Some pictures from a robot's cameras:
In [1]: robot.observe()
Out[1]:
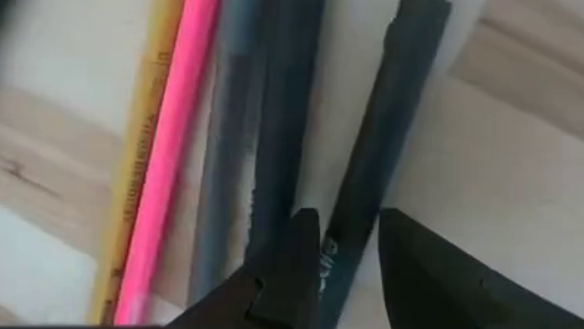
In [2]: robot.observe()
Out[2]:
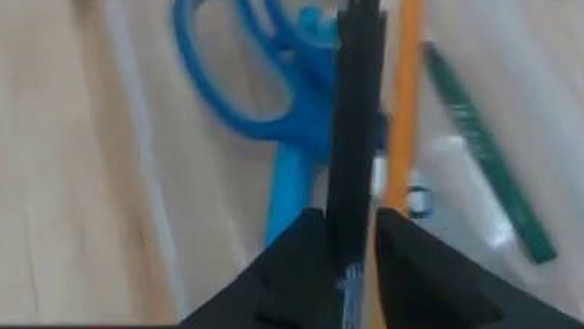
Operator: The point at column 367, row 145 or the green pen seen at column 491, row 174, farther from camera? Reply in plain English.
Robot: The green pen seen at column 491, row 174 is the farther one.
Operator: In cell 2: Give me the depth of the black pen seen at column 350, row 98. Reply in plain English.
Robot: It's 9.6 centimeters away.
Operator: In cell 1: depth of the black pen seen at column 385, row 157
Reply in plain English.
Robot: Maybe 10.4 centimeters.
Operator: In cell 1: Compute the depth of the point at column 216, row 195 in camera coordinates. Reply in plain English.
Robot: Roughly 11.9 centimeters from the viewpoint.
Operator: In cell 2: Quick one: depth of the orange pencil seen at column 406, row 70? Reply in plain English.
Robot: Estimated at 16.7 centimeters.
